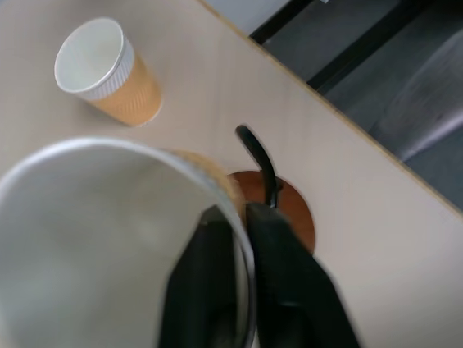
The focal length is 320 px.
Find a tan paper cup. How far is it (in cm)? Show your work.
Pixel: (96, 69)
Opposite edges: (73, 32), (134, 125)
Size in the image = sqrt((134 - 73)^2 + (125 - 32)^2) = 111 px
Actual size: about 10.1 cm
Distance = focal length * actual size / size in the image = 320 * 10.1 / 111 = 29.1 cm
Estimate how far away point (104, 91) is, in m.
0.275
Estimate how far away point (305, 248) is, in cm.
6.8
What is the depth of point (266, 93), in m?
0.297
